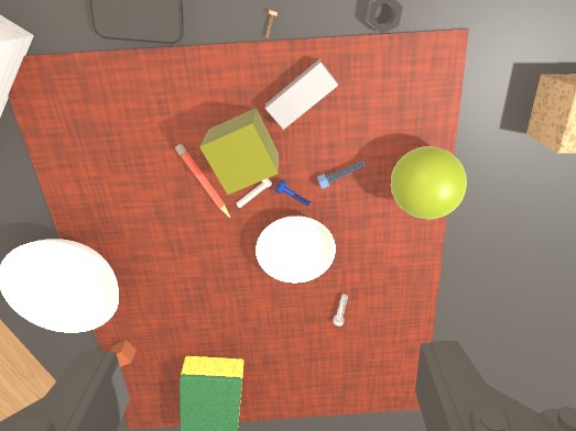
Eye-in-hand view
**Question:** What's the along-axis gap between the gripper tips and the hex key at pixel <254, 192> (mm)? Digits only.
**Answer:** 300

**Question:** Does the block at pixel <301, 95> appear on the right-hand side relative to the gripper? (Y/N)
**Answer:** Y

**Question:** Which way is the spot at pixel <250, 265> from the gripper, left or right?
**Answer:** left

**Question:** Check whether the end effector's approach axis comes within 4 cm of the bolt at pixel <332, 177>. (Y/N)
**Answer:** N

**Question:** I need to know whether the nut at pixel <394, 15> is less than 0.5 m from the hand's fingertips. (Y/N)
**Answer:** Y

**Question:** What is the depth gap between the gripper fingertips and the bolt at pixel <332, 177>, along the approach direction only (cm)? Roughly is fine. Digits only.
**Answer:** 30

